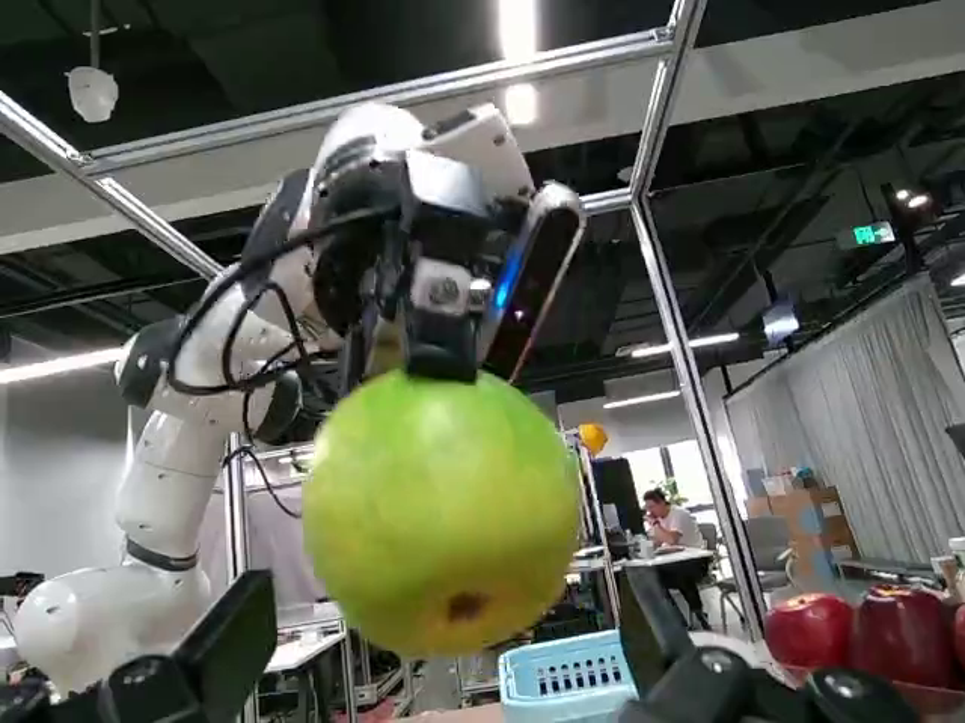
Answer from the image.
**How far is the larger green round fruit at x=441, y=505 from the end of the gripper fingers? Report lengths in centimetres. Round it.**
2

